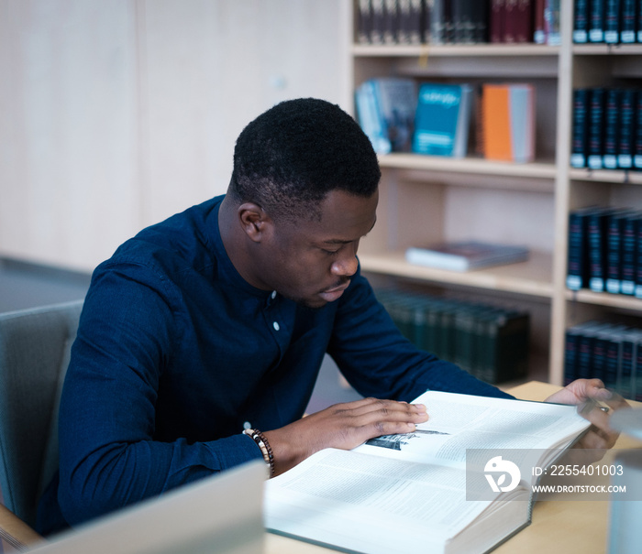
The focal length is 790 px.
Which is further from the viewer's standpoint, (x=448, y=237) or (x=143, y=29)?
(x=143, y=29)

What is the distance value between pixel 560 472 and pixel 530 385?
40 cm

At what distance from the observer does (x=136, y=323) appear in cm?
103

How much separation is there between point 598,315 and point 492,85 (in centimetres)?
90

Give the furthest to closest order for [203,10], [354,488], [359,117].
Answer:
[203,10], [359,117], [354,488]

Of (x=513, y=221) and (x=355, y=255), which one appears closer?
(x=355, y=255)

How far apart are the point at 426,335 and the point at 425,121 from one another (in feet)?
2.69

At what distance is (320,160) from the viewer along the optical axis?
3.48 feet

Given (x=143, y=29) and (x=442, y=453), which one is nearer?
(x=442, y=453)

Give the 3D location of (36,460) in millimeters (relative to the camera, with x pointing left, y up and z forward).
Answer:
(430, -277, 1197)

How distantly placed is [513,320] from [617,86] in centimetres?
90

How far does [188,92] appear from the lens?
3.96 m

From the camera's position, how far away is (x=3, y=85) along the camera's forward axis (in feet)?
16.2

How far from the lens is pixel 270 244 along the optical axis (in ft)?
3.69

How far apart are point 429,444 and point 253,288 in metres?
0.40

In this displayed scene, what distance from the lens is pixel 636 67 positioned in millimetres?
2688

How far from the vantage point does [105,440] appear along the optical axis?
3.07 ft

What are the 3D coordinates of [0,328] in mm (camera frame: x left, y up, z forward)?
(474, -76, 1174)

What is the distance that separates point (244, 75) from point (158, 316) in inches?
112

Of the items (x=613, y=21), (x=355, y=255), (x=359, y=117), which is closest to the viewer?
(x=355, y=255)

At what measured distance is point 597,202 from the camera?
274cm

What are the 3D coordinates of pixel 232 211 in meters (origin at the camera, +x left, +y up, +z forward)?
(0.13, 0.10, 1.18)

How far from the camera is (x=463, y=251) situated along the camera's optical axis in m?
3.02
